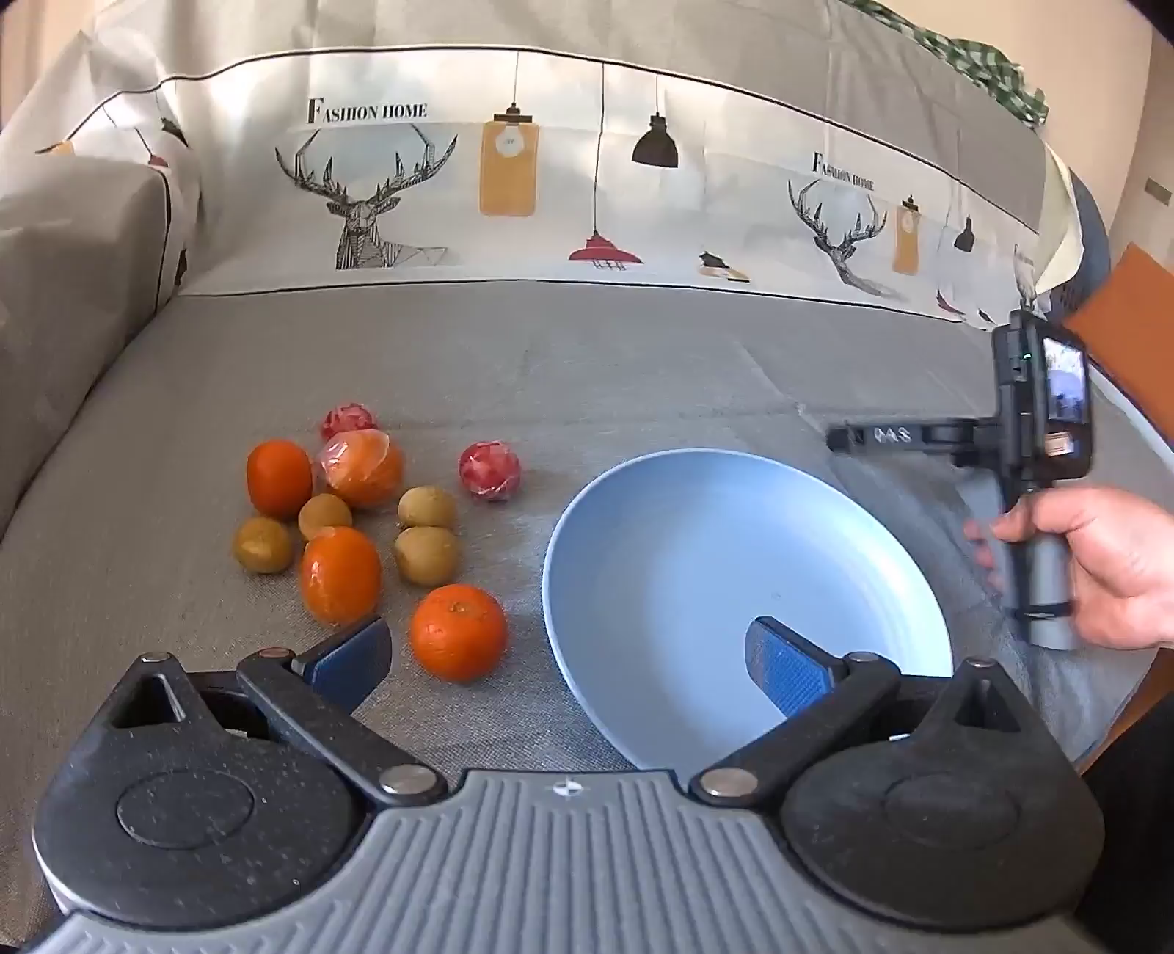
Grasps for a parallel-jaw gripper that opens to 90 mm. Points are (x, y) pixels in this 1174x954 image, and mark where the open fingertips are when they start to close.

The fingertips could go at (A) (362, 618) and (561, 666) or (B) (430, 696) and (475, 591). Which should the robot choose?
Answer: B

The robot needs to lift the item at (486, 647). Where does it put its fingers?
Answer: [[438, 583], [489, 708]]

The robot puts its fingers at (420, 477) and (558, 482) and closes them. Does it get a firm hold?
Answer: Yes

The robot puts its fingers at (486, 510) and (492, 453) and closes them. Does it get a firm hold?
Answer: Yes

